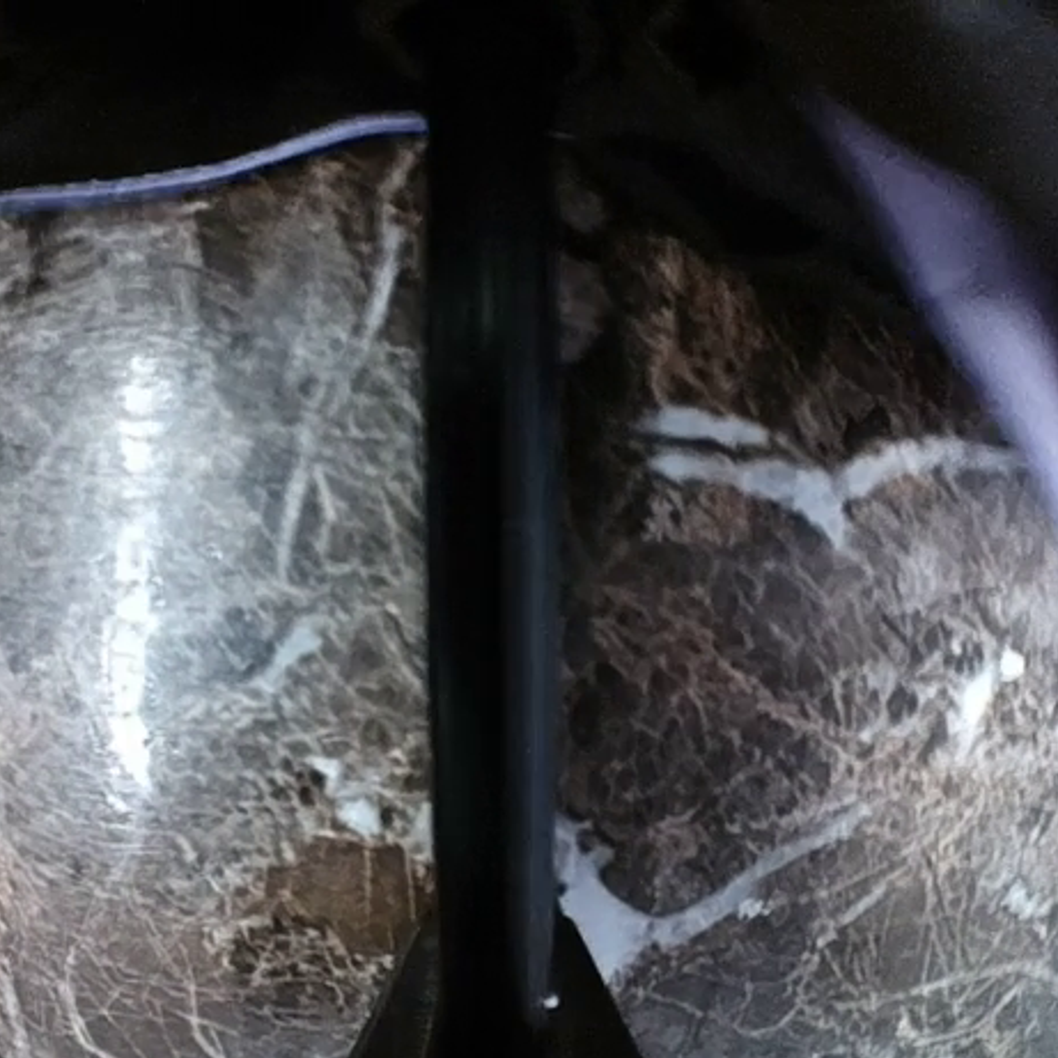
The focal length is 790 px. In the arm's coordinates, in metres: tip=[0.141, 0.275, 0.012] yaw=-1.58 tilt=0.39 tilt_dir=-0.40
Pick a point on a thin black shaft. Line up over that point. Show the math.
Thin black shaft: pixel (492, 460)
Going straight down, the gripper lands at: (490, 941)
Gap right in the image: about -0.001 m
Gap up in the image: about 0.063 m
Image right, in the arm's axes = (cos(yaw), sin(yaw)) = (cos(-1.58), sin(-1.58)) = (-0.009, -1.000)
Image up, in the arm's axes = (-sin(yaw), cos(yaw)) = (1.000, -0.009)
Move = gap right * image right + gap up * image up = -0.001 * (-0.009, -1.000) + 0.063 * (1.000, -0.009) = (0.063, 0.000) m
New position = tip + move = (0.141, 0.275) + (0.063, 0.000) = (0.204, 0.275) m
Length of the move = sqrt(0.063^2 + 0.000^2) = 0.063 m
Already lined up (within 0.02 m)? 0.063 >= 0.02, so no
